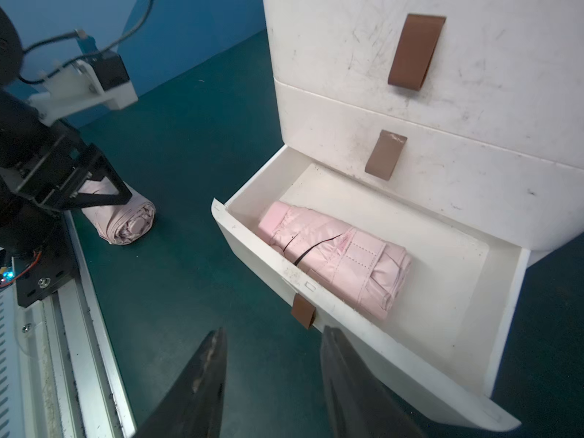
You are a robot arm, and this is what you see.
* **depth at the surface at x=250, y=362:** 25 cm.
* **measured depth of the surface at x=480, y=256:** 29 cm.
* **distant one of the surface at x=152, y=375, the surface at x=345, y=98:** The surface at x=152, y=375.
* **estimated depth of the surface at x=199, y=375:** 7 cm.
